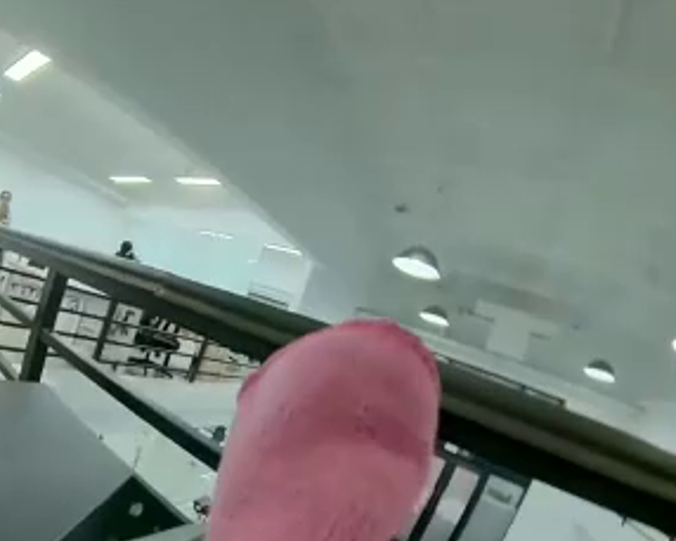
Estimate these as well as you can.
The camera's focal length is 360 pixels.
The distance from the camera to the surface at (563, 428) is 32 centimetres.
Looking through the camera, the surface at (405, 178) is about 456 centimetres away.
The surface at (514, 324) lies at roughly 571 centimetres from the camera.
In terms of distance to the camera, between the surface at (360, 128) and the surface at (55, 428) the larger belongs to the surface at (360, 128).
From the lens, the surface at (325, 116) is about 389 centimetres away.
